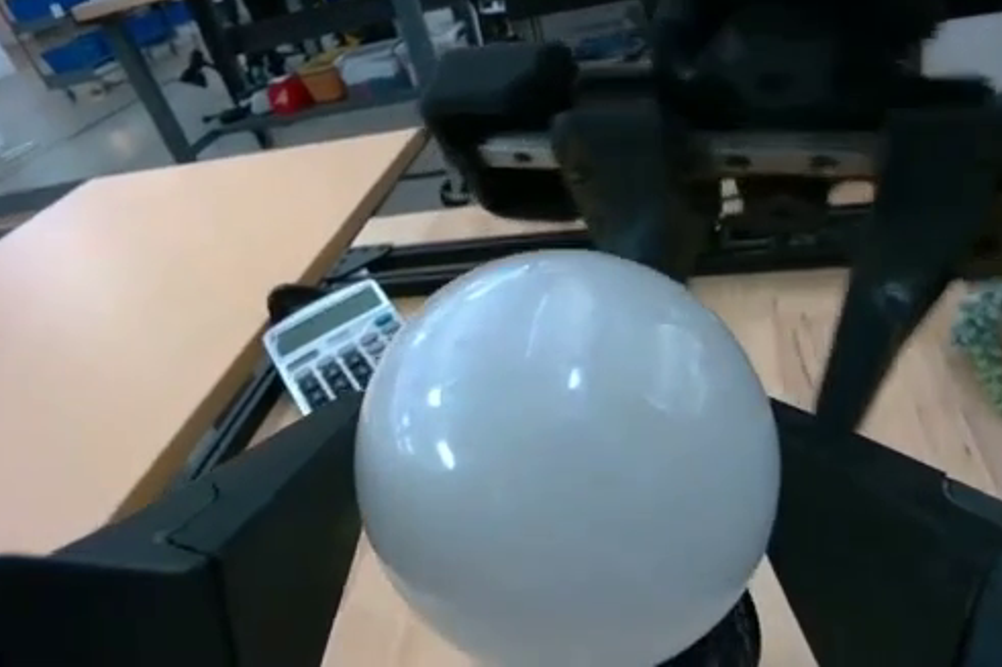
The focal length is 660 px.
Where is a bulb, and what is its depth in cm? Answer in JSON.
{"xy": [568, 455], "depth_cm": 7.5}
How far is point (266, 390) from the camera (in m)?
0.598
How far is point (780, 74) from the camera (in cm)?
15.1
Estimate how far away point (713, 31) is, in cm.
15.6
